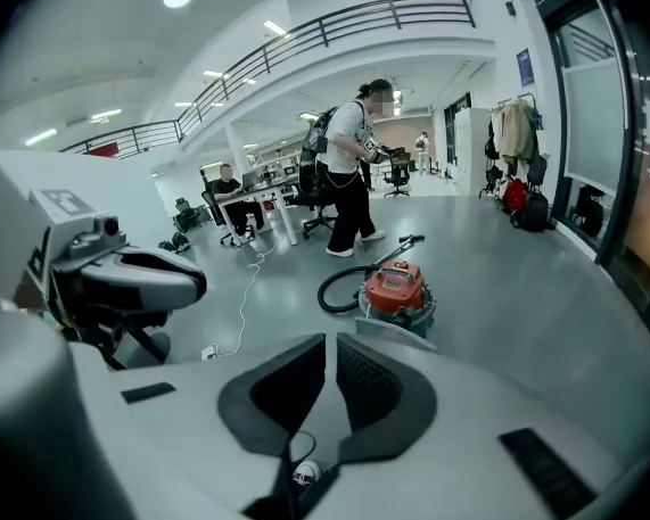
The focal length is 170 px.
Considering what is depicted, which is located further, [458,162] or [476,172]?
[458,162]

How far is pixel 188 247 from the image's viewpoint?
11.071ft

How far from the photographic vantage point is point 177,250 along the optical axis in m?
3.17

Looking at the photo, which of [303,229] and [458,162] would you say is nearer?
[303,229]

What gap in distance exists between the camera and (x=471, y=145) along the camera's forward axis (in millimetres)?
2187

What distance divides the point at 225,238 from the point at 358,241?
2586 millimetres

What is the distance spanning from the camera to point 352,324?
1058 mm

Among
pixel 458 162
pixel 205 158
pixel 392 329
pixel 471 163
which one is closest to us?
pixel 392 329

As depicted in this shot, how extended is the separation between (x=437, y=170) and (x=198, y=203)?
10277mm

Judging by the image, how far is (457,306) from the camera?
0.94 meters

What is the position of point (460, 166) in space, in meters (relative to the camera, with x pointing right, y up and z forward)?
(3.062, 2.078, 2.949)

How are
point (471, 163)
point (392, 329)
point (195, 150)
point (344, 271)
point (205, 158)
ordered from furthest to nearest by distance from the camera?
point (205, 158) > point (195, 150) > point (471, 163) > point (344, 271) > point (392, 329)

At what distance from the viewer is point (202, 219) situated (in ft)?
17.85

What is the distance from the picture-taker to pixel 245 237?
9.404ft

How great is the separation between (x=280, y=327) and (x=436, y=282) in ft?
3.90

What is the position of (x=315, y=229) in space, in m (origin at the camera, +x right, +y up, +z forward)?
(-0.138, 0.461, 2.550)

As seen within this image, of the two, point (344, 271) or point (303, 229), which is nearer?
point (344, 271)

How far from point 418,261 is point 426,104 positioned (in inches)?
307.91

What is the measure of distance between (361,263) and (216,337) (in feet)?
4.53

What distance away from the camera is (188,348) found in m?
1.10

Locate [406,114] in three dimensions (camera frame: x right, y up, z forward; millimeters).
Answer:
(3523, 6250, 5539)

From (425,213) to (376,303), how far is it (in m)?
2.19

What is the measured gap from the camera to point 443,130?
5159 mm
